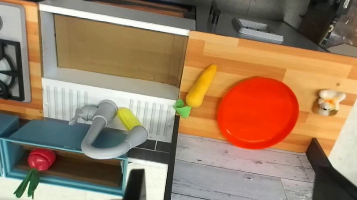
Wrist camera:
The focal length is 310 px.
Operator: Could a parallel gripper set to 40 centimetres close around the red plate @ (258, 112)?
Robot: yes
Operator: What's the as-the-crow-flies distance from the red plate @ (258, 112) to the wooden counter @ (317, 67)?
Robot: The red plate @ (258, 112) and the wooden counter @ (317, 67) sit about 15.4 centimetres from each other.
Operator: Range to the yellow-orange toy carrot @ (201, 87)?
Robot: The scene depth at the yellow-orange toy carrot @ (201, 87) is 66.4 centimetres.
